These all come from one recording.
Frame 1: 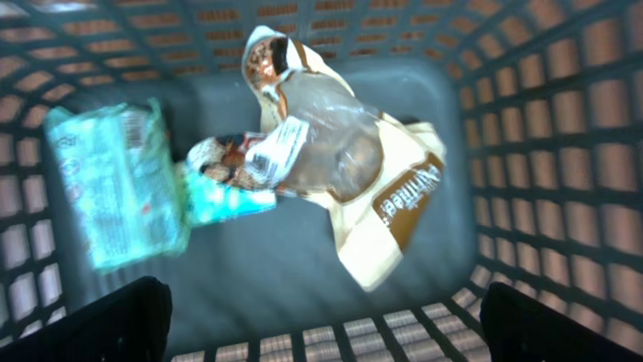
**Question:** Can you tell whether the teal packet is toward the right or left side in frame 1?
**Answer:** left

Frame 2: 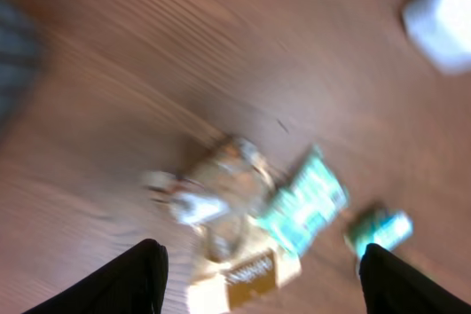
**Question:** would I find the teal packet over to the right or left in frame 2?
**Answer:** right

